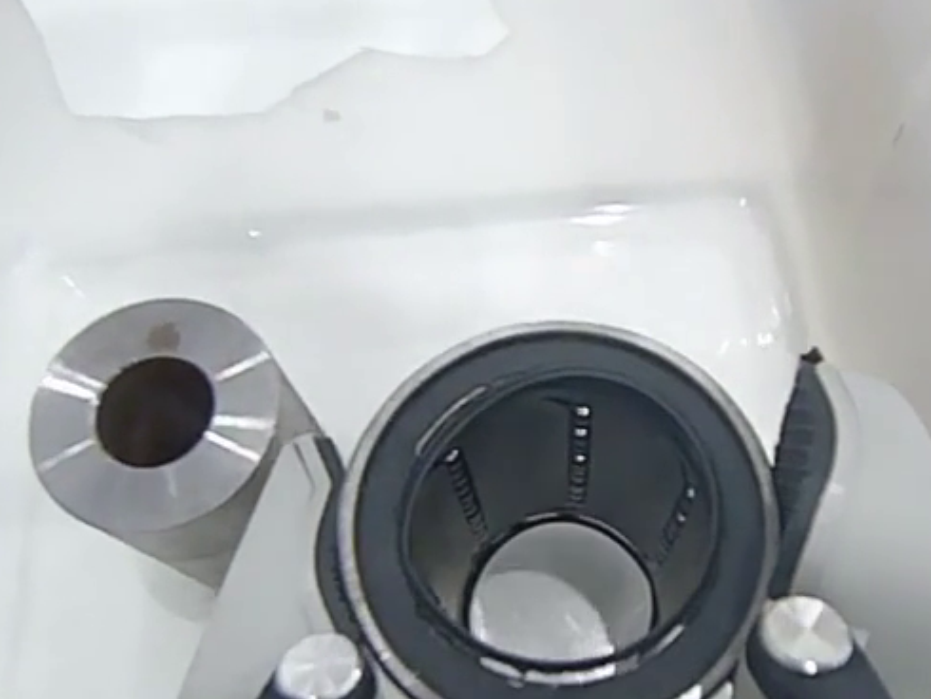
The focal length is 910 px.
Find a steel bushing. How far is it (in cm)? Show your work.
Pixel: (151, 434)
Edge pixels: (99, 530), (229, 313)
Span in the image = √((229 - 99)² + (530 - 313)²) = 253 px
Real span ≈ 3.7 cm
Distance from the camera = focal length · real span / span in the image = 910 · 3.7 / 253 = 13.3 cm
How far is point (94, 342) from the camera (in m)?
0.140
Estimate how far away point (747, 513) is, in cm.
10.6
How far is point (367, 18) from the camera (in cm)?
15.4
